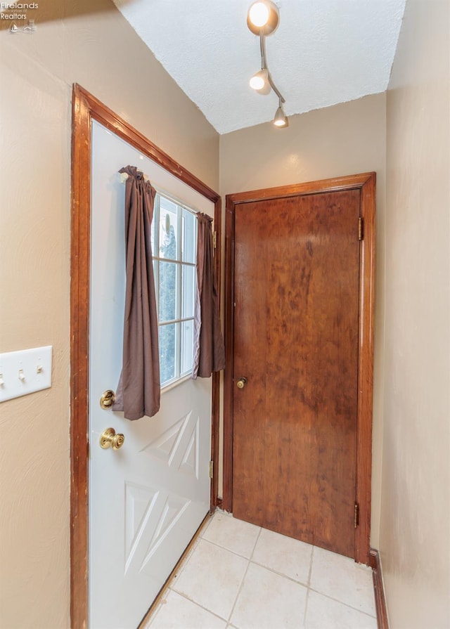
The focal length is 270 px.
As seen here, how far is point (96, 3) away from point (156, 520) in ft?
6.70

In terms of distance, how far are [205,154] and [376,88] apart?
945 mm

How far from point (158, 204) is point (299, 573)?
1.99m

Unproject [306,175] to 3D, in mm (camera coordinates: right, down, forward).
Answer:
(472, -802, 1567)

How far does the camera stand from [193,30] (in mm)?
1095

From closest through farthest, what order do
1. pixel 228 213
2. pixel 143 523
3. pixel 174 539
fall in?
pixel 143 523, pixel 174 539, pixel 228 213

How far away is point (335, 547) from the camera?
5.06ft

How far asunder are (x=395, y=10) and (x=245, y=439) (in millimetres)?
2141

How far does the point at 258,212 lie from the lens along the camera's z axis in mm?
1685

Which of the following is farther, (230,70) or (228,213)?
(228,213)

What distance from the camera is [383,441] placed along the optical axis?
137 cm

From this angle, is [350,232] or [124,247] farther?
[350,232]

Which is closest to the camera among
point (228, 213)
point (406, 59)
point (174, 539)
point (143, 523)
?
point (406, 59)

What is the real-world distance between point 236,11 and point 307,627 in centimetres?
252

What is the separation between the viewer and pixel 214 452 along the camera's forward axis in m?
1.79

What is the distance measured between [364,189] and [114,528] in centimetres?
191

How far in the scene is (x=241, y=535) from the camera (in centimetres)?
166

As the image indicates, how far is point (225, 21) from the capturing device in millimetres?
1057

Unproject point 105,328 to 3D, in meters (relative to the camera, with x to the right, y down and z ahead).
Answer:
(-0.43, 0.05, 0.97)

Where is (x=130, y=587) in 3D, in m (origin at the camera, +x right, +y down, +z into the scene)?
(-0.38, 1.11, 1.10)

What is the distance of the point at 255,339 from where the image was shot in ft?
5.61

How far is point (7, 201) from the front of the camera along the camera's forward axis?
68 centimetres

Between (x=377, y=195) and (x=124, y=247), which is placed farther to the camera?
(x=377, y=195)
